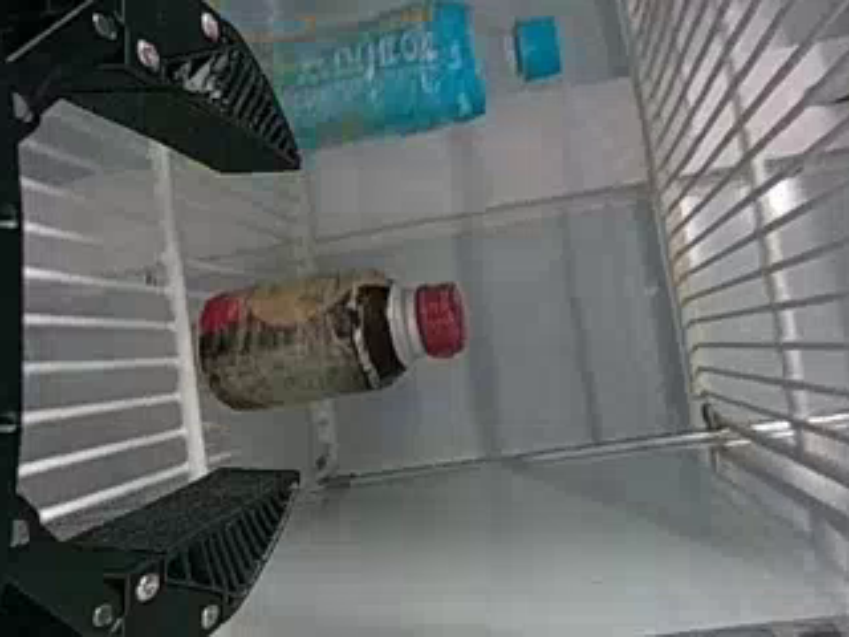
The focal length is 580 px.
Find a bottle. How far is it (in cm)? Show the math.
Location: (311, 338)
Endpoints: (199, 358), (463, 314)
Size in the image = sqrt((463 - 199)^2 + (358 - 314)^2) = 268 px
True size ≈ 13.1 cm
Depth = focal length * true size / size in the image = 580 * 13.1 / 268 = 28.4 cm
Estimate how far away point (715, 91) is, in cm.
41.0
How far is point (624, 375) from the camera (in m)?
0.44
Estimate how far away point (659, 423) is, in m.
0.44
